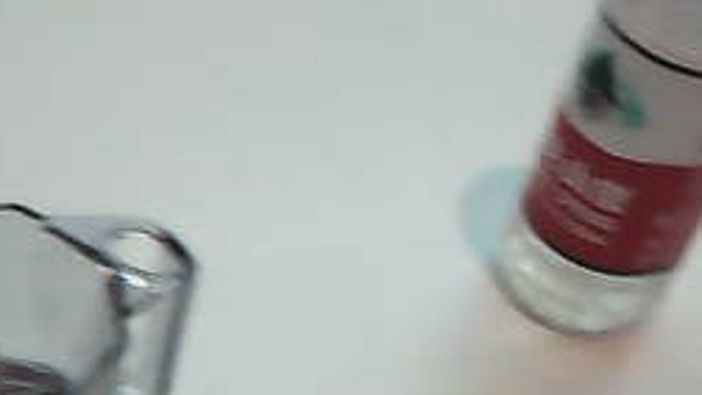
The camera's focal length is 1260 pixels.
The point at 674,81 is 0.119 meters above the table.
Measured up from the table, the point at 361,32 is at 0.000 meters.
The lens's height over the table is 0.357 meters.
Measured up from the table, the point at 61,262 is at 0.093 meters.
